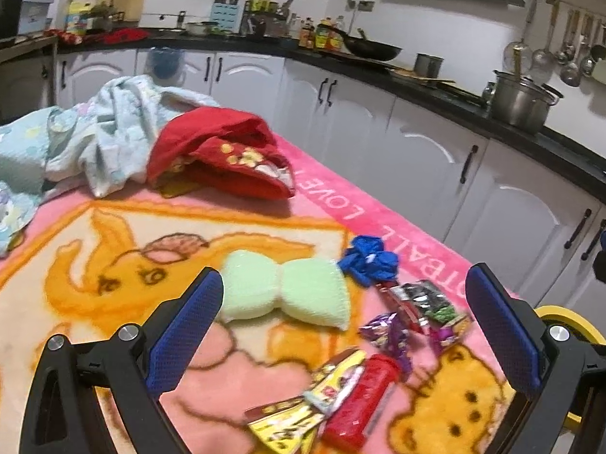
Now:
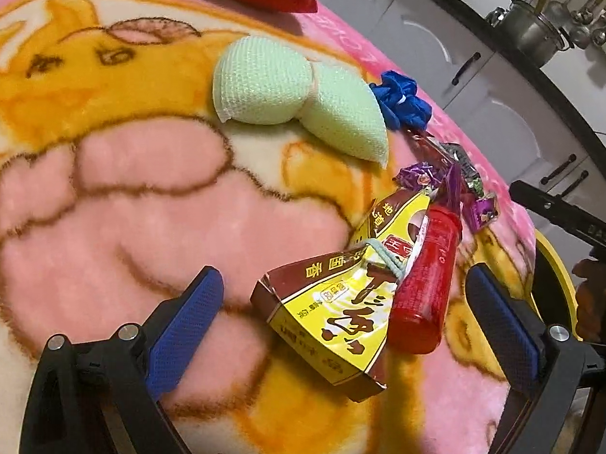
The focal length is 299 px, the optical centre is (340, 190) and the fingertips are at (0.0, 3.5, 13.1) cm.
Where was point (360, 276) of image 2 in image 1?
[304, 410]
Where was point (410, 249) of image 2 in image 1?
[337, 393]
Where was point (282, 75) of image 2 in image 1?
[258, 286]
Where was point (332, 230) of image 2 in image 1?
[300, 381]
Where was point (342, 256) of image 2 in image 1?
[287, 402]
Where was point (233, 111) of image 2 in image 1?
[230, 316]
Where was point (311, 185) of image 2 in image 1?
[287, 354]
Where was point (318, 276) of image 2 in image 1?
[272, 412]
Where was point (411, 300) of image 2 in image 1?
[336, 423]
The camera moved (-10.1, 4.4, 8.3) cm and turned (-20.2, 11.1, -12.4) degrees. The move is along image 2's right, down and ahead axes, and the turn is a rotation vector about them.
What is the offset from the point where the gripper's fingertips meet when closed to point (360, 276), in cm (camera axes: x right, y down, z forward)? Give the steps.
In image 1: (304, 410)
Lens distortion: too large to triangulate
Depth by eye ≈ 11.5 cm
Right of the camera = (x - centre x) · depth / focal length = (360 - 340) · 11.5 / 299 = 0.8 cm
Down from the camera = (y - centre y) · depth / focal length = (276 - 190) · 11.5 / 299 = 3.3 cm
Offset = (right, down, depth) - fingertips = (0.8, 3.3, 11.5) - (0.0, 3.5, 13.1) = (0.8, -0.2, -1.6) cm
Is that point where the fingertips would close? yes
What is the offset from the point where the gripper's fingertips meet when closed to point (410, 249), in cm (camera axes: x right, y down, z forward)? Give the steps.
In image 1: (337, 393)
Lens distortion: too large to triangulate
Depth by eye ≈ 14.0 cm
Right of the camera ≈ 3.4 cm
Down from the camera ≈ 2.9 cm
Offset = (right, down, depth) - fingertips = (3.4, 2.9, 14.0) - (0.0, 3.5, 13.1) = (3.4, -0.6, 0.9) cm
Is that point where the fingertips would close? maybe
